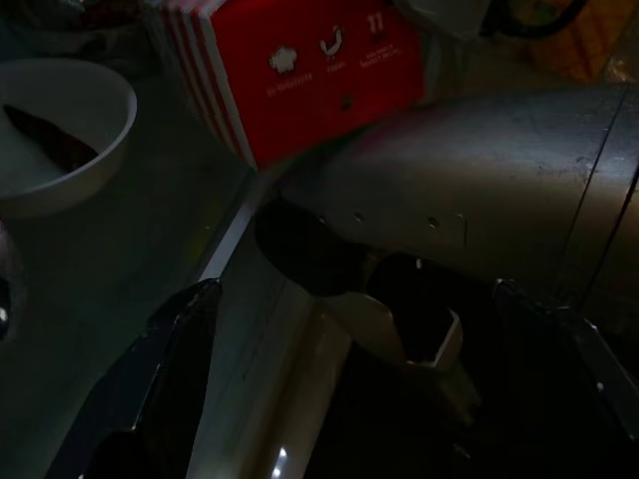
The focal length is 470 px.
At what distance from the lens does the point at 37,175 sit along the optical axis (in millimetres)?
355

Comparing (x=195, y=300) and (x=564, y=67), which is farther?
(x=564, y=67)

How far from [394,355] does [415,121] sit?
0.714ft

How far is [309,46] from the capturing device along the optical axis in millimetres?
211

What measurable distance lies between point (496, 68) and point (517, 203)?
0.976ft

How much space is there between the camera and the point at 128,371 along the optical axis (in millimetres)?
73

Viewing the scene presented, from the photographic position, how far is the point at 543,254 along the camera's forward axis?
0.180m

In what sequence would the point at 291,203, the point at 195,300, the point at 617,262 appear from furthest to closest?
the point at 291,203 > the point at 617,262 > the point at 195,300

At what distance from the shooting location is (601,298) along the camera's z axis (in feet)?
0.549

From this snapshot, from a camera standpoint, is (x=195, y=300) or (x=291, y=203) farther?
(x=291, y=203)

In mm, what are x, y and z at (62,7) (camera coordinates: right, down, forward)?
(-233, -210, 422)

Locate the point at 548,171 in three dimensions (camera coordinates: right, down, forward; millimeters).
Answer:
(87, -26, 173)

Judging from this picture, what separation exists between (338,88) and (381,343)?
0.225m

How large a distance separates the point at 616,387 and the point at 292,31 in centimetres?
18.7

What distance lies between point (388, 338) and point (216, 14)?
26.4 centimetres

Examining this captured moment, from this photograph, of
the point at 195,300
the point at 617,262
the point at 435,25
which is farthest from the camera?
the point at 435,25

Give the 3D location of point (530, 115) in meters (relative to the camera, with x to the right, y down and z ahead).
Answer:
(0.089, -0.052, 0.192)

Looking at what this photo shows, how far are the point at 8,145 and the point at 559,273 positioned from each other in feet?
1.288

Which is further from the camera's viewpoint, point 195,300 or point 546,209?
point 546,209

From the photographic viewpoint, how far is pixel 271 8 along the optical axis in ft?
0.642

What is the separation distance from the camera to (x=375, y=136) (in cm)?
24.7

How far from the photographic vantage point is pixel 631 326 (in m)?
0.168

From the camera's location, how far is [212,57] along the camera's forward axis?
20.9cm
